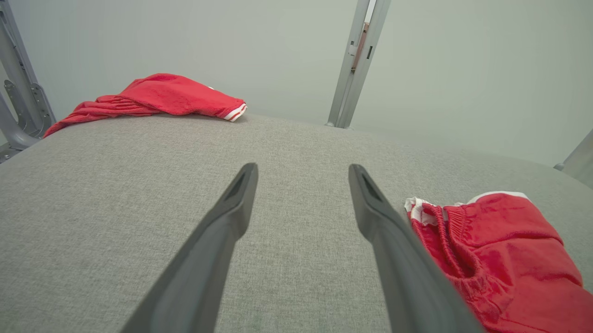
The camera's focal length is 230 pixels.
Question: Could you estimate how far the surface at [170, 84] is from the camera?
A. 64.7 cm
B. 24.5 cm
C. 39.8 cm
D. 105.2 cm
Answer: C.

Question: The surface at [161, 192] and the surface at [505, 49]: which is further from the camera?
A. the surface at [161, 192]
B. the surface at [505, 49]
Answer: B.

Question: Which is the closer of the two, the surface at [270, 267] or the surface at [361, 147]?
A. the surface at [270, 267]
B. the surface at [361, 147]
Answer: A.

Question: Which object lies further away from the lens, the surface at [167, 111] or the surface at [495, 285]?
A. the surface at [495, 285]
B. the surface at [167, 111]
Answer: B.

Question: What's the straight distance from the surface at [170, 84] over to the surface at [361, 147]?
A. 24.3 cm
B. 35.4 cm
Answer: B.

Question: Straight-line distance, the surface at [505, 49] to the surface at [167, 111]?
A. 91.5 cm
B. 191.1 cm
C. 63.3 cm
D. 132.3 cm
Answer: A.

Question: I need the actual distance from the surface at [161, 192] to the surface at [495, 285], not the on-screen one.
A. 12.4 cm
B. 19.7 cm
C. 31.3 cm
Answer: C.

